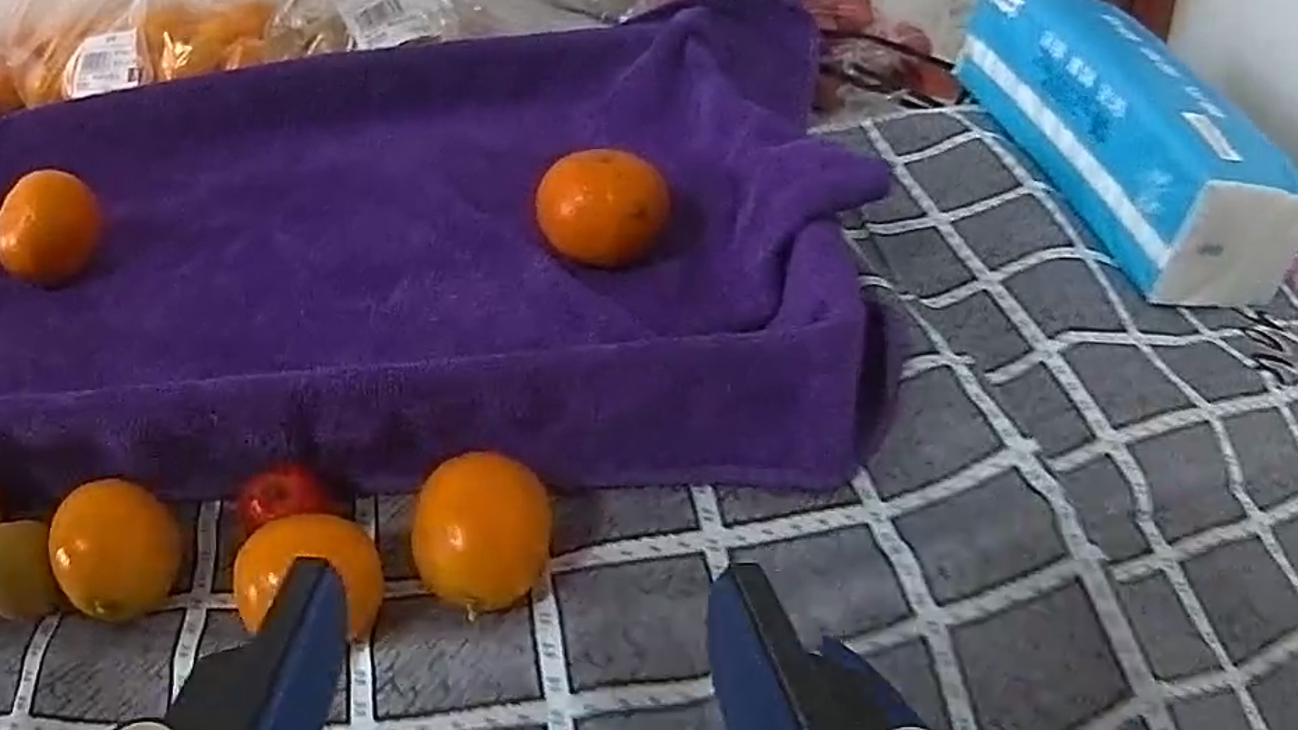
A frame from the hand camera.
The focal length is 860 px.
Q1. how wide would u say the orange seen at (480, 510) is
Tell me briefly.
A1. The orange seen at (480, 510): about 0.029 m.

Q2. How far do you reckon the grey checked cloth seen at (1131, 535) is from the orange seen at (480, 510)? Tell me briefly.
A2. Roughly 0.164 m in a straight line.

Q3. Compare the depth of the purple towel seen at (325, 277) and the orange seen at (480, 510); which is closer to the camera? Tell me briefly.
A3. Pretty sure it's the orange.

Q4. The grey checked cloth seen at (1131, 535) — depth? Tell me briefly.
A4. Its depth is about 0.175 m.

